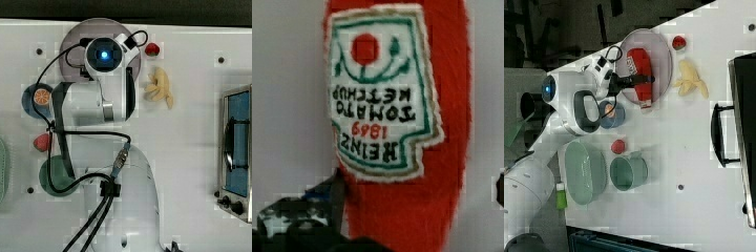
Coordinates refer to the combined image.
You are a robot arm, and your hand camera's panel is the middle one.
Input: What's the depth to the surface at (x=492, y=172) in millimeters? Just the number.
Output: 194
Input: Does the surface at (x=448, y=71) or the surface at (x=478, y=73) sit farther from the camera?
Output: surface at (x=478, y=73)
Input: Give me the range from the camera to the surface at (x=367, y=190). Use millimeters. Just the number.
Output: 145
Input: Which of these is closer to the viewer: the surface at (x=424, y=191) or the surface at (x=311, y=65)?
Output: surface at (x=424, y=191)
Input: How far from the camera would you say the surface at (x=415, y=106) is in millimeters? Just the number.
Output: 132
